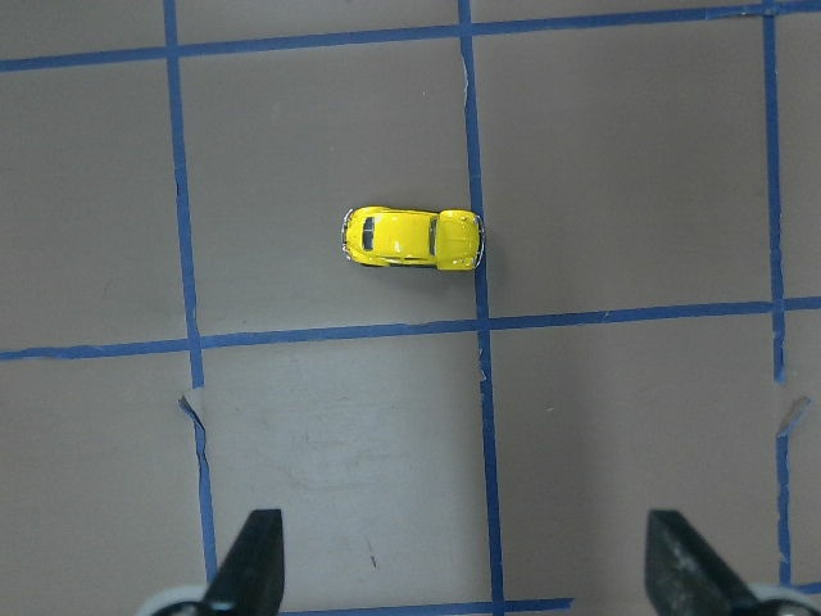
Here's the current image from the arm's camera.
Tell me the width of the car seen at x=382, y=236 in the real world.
About 4 cm, judging by the image.
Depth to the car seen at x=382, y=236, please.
Maybe 45 cm.
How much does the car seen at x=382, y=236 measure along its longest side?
Maybe 11 cm.
